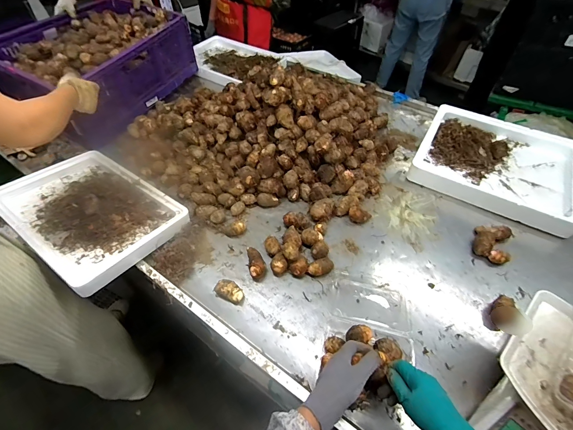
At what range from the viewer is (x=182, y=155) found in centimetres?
96.8

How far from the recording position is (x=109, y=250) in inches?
28.05

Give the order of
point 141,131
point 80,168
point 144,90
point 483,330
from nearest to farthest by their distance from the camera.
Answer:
point 483,330
point 80,168
point 141,131
point 144,90

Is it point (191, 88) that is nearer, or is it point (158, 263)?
point (158, 263)

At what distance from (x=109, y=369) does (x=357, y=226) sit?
93.4 centimetres

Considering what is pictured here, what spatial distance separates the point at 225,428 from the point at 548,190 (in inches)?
57.01

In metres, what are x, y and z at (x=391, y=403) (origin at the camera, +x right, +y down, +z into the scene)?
(0.172, 0.308, 0.491)

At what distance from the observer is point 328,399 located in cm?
43.4

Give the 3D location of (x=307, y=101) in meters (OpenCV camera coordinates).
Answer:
(0.064, -0.345, 0.906)

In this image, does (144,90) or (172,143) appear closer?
(172,143)

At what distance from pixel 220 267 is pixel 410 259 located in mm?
480

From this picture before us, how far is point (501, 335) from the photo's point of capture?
0.637m

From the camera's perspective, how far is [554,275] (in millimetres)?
733

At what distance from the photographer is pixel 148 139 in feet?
3.269

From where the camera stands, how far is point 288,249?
701 mm

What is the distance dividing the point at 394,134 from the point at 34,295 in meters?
1.159

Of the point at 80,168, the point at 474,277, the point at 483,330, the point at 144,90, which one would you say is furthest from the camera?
the point at 144,90

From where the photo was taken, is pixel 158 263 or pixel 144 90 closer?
pixel 158 263

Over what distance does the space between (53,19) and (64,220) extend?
980mm

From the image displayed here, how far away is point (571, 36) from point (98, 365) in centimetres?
207.2

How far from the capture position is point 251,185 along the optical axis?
2.736 feet

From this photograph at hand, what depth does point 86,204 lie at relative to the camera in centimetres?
75.3

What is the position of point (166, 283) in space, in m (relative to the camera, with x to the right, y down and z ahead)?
(-0.274, 0.156, 0.683)
